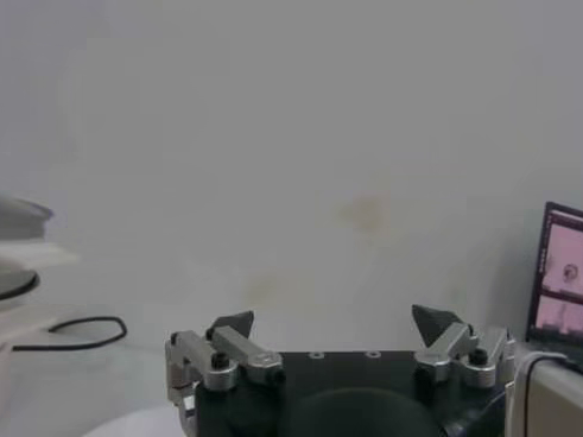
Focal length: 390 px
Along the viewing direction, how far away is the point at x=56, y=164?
about 71.0 centimetres
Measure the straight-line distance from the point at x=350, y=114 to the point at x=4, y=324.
about 58.8 centimetres
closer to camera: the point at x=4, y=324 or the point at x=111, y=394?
the point at x=4, y=324
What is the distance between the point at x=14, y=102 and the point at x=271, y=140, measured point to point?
about 44.4 centimetres
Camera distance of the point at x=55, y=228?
about 69.5 centimetres
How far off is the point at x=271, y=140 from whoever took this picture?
about 71.2 centimetres
